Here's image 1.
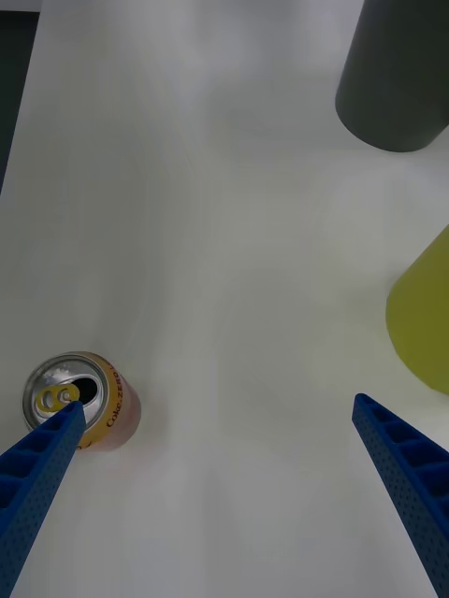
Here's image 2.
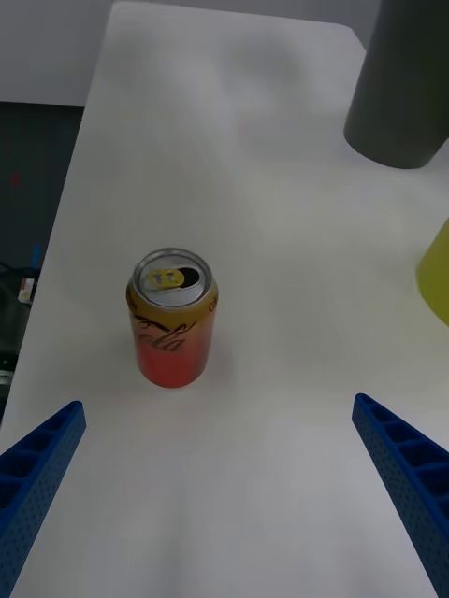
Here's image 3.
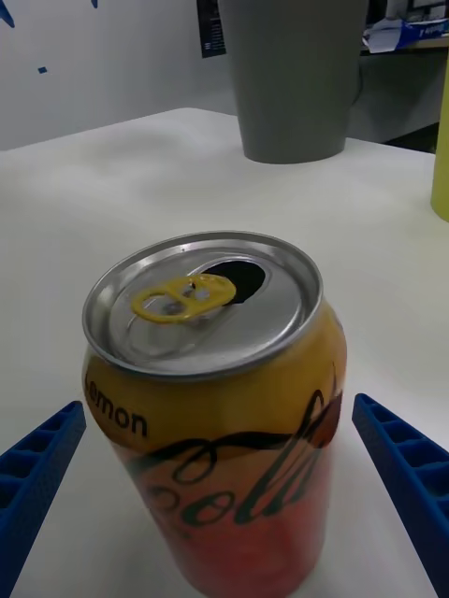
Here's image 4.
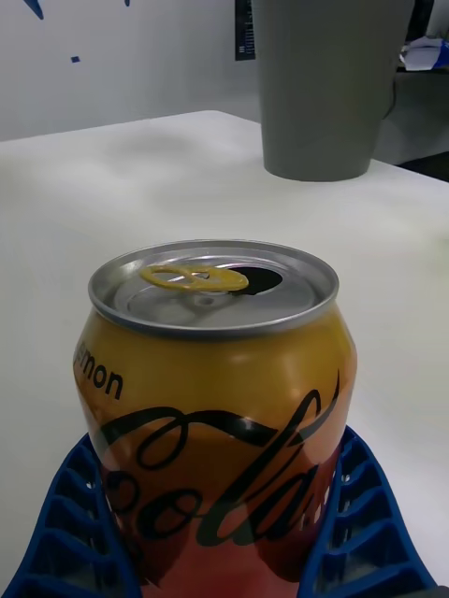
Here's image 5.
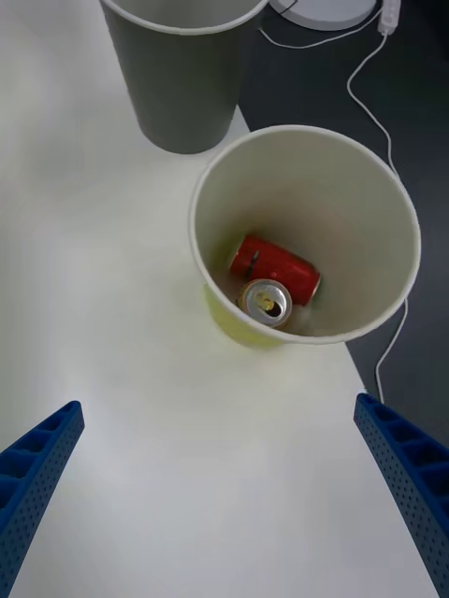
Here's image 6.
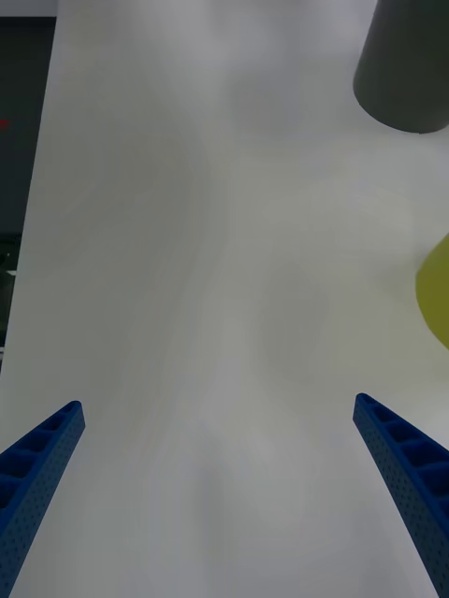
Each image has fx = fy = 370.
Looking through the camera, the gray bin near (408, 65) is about 0.434 meters away.
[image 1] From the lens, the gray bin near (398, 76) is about 0.414 meters away.
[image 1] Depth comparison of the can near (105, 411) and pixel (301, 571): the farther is pixel (301, 571).
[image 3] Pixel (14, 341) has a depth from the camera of 0.275 meters.
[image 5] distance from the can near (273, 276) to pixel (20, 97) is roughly 0.514 meters
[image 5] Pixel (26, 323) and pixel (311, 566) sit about 0.488 meters from each other.
